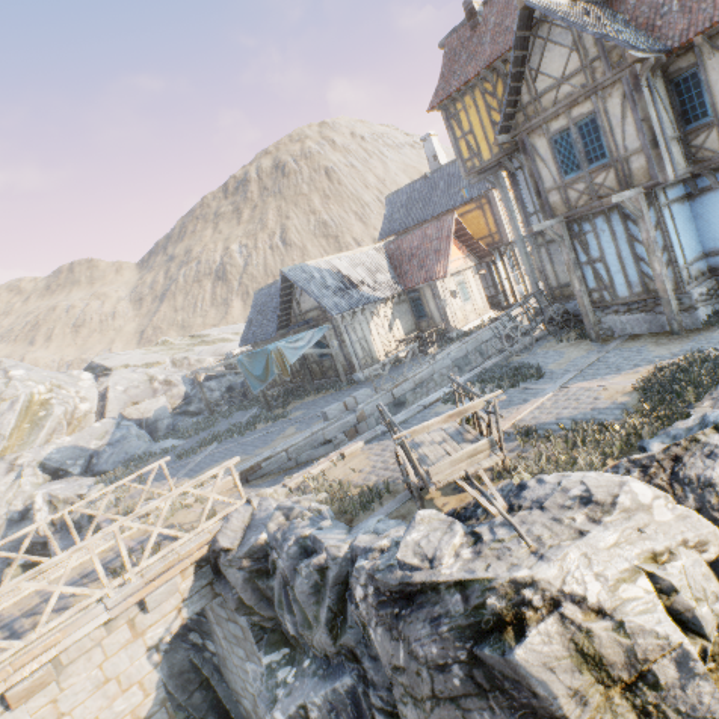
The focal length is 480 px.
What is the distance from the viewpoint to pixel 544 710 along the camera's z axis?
5570mm

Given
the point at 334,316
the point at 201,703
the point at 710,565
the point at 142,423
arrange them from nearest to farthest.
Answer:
the point at 710,565, the point at 201,703, the point at 334,316, the point at 142,423

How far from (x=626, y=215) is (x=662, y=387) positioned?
20.0 feet

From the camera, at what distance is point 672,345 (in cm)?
1171

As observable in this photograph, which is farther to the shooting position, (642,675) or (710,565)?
(710,565)

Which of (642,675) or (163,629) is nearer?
(642,675)

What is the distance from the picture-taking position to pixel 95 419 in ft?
98.6

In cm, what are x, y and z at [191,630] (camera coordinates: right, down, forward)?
(-446, 726, 1421)

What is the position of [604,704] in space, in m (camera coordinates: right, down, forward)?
(2.77, 3.83, 5.46)

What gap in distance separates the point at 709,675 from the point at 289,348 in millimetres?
18631

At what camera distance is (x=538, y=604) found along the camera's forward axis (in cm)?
556

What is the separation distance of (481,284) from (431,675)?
78.1ft

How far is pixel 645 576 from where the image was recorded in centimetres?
547

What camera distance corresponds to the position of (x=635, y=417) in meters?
8.42

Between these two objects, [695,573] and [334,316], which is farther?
[334,316]

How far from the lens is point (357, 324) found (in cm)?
2419

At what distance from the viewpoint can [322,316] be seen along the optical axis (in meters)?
24.6

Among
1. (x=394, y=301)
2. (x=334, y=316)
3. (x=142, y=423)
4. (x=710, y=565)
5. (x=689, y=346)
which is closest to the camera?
(x=710, y=565)

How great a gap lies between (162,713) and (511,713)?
304 inches

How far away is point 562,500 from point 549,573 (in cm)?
108

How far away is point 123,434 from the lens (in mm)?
27111

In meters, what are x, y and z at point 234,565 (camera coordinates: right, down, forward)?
(-2.43, 4.08, 10.33)

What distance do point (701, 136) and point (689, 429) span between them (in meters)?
8.65
